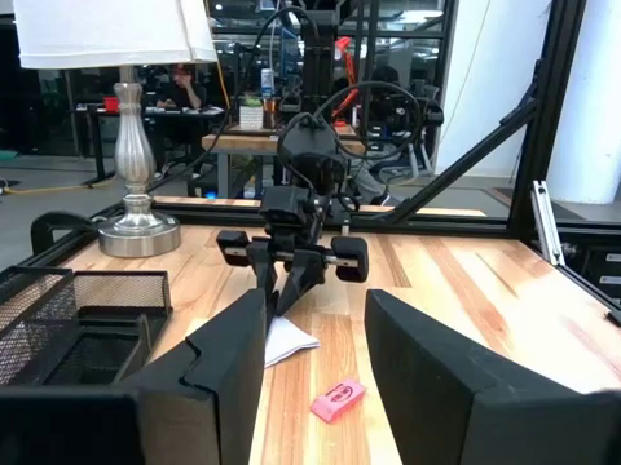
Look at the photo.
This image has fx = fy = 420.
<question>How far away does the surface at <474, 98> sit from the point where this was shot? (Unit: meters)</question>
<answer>4.506 m.</answer>
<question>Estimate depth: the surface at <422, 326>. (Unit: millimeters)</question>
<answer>83 mm.</answer>
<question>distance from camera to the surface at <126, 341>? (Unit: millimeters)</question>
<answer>356 mm.</answer>
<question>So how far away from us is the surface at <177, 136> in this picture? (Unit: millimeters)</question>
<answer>3791 mm.</answer>
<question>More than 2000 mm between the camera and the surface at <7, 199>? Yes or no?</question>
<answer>Yes.</answer>
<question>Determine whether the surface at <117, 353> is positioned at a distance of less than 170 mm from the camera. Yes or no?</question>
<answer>No.</answer>
